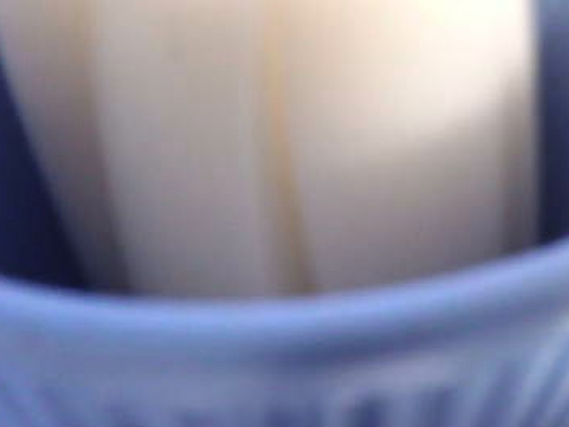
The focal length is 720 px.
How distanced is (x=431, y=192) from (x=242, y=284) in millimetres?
37

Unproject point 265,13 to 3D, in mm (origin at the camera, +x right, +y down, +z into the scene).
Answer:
(-3, -32, 117)

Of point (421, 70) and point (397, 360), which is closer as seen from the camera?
point (397, 360)

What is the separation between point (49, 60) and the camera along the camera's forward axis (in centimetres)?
10.7

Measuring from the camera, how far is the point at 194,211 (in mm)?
127

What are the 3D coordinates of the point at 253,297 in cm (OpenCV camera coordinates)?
(-0.6, 1.5, 13.1)

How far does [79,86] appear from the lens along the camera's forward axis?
0.113 metres

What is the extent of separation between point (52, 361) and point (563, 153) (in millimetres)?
74

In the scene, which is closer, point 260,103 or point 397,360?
point 397,360

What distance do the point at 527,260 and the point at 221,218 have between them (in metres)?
0.075

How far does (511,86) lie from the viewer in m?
0.110

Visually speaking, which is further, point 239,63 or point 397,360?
point 239,63

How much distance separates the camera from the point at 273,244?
0.129 metres

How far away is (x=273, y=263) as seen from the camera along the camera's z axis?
0.428 ft

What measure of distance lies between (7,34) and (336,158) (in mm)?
53

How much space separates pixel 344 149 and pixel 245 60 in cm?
2.1

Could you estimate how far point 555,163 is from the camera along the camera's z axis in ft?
0.337

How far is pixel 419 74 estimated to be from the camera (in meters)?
0.116

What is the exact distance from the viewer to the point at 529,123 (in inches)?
4.22

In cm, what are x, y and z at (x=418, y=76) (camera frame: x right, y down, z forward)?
(2.1, -2.2, 11.6)
